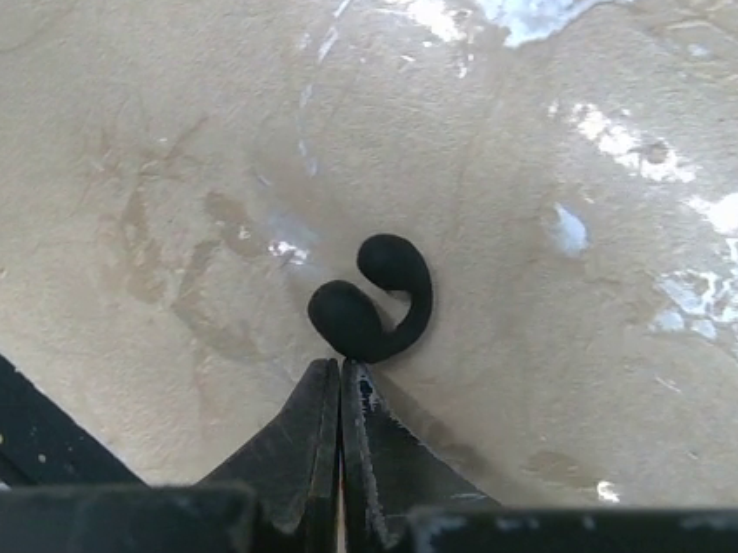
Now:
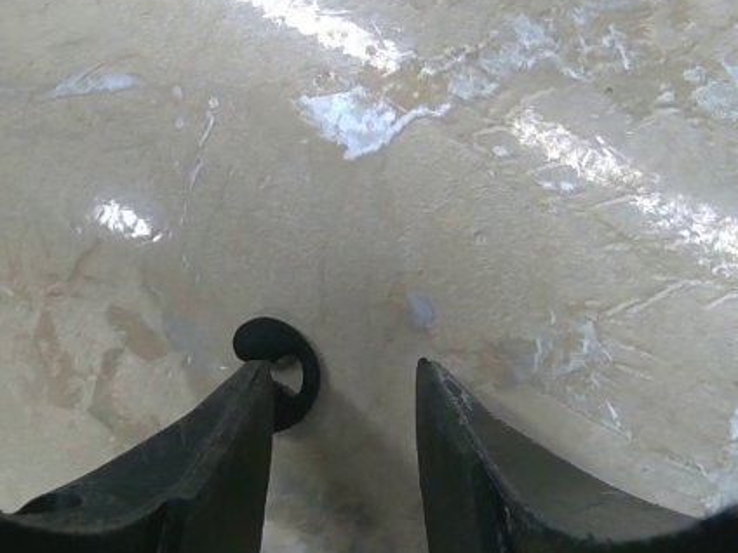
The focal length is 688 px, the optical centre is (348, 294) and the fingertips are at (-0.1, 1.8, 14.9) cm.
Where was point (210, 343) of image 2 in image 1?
[319, 244]
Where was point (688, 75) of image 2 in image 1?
out of view
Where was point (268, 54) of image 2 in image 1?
out of view
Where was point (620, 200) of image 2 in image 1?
out of view
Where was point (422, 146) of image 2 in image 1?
[600, 38]
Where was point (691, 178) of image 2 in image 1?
out of view
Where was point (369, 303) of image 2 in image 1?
[513, 216]
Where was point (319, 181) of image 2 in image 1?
[471, 69]
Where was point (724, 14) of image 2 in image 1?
out of view
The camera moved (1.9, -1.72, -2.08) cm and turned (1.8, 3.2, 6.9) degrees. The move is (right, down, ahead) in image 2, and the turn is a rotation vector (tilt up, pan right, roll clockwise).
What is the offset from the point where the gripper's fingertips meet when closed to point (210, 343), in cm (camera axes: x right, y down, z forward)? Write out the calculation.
Same point in image 1: (319, 244)
Lens distortion: small
Corrected for the turn = (319, 244) rotated by (-1.8, -3.2, -6.9) degrees = (276, 272)
Disparity in y = 272 - 343 = -71 px
Pixels from centre = 272 - 294 = -22 px
Depth = (focal length * move down - pixels from centre * move ahead) / disparity = (688 * (-1.72) - (-22) * (-2.08)) / (-71) = (-1183.36 - 45.76) / (-71) = -1229.12 / (-71) = 17.3 cm
Right of the camera = (x - centre x) * depth / focal length = (210 - 348) * 17.3 / 688 = -3.5 cm
Down from the camera = (y - centre y) * depth / focal length = (343 - 294) * 17.3 / 688 = 1.2 cm
Offset = (right, down, depth) - fingertips = (-3.5, 1.2, 17.3) - (-0.1, 1.8, 14.9) = (-3.4, -0.6, 2.4) cm
Between the fingers? no
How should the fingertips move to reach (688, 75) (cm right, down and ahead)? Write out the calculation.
Same point in image 1: out of view, so can't triangulate
Depth by eye ≈ 14.5 cm
Right of the camera ≈ 7.3 cm
Down from the camera ≈ -4.7 cm
Offset = (right, down, depth) - fingertips = (7.3, -4.7, 14.5) - (-0.1, 1.8, 14.9) = (7.4, -6.5, -0.4) cm
Between the fingers? no
